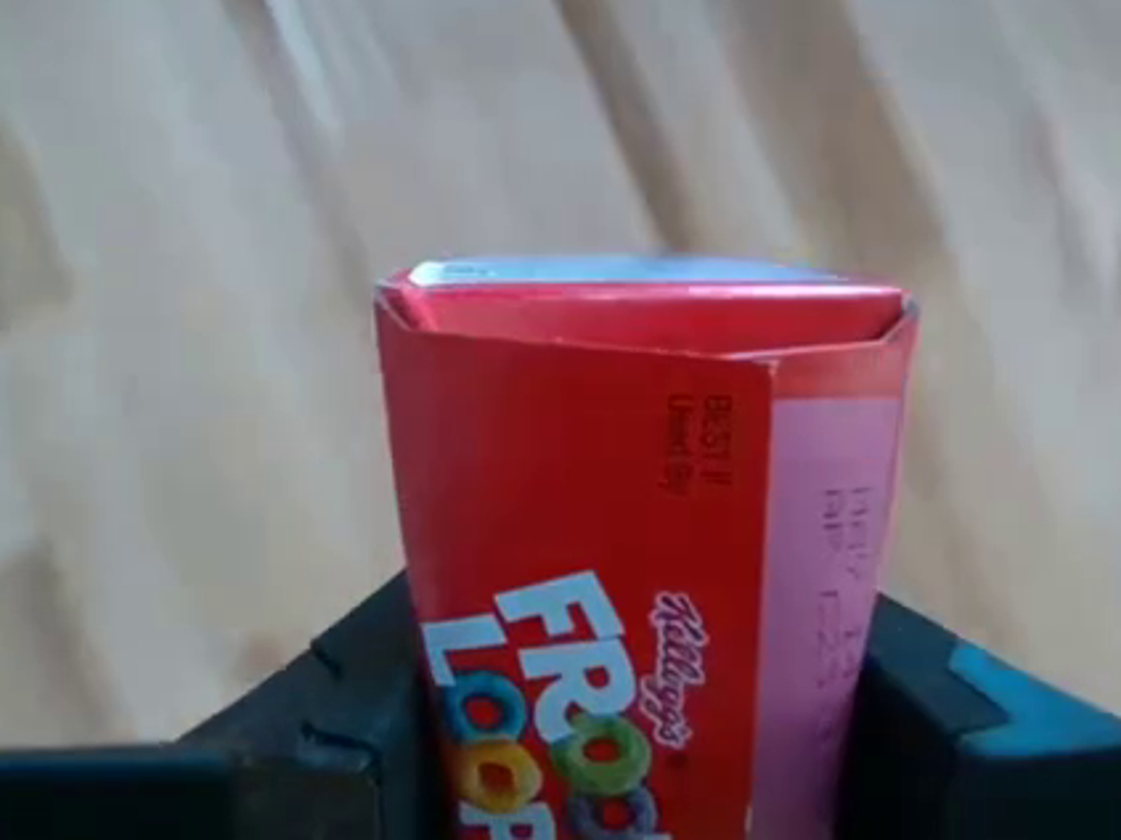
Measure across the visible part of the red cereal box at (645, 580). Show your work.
True span: about 3.6 cm
Edges: (412, 580), (875, 580)
Span in pixels = 875 - 412 = 463 px
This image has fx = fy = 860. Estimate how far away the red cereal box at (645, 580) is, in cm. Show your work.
Distance = focal length * true span / span in pixels = 860 * 3.6 / 463 = 6.7 cm
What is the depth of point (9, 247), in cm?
28.2
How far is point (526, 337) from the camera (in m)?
0.060
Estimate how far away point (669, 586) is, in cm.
6.4
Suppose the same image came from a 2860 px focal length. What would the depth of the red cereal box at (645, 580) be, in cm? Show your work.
Distance = focal length * true span / span in pixels = 2860 * 3.6 / 463 = 22.2 cm
